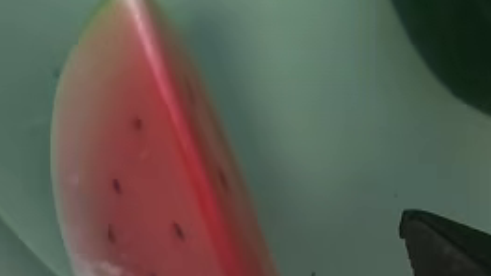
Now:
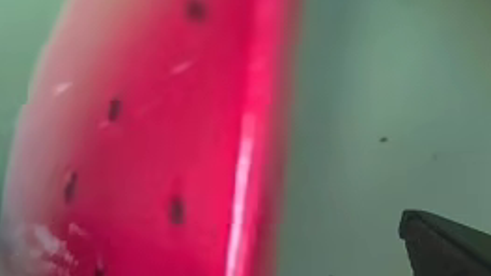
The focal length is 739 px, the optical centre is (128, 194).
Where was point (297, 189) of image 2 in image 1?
[299, 209]
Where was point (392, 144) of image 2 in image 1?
[367, 184]
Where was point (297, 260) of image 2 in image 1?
[294, 259]
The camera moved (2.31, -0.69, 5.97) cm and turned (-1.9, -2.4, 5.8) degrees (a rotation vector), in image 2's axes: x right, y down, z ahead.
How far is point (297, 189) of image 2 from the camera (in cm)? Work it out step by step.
Match in image 1: (299, 209)
Lens distortion: small
With the camera's turn undone = (299, 209) rotated by (1.9, 2.4, -5.8) degrees = (331, 165)
Parallax in x = 331 − 297 = 34 px
Pixels from centre = 331 − 128 = 203 px
Depth = (focal length × move right − pixels from centre × move ahead) ÷ parallax = (739 × 2.31 − 203 × 5.97) ÷ 34 = (1707.09 − 1211.91) ÷ 34 = 495.18 ÷ 34 = 14.6 cm
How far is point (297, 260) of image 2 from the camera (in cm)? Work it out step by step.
Match in image 1: (294, 259)
Lens distortion: small
With the camera's turn undone = (294, 259) rotated by (1.9, 2.4, -5.8) degrees = (331, 216)
Parallax in y = 216 − 260 = -44 px
Pixels from centre = 216 − 194 = 22 px
Depth = (focal length × move down − pixels from centre × move ahead) ÷ parallax = (739 × (-0.69) − 22 × 5.97) ÷ (-44) = (-509.91 − 131.34) ÷ (-44) = -641.25 ÷ (-44) = 14.6 cm
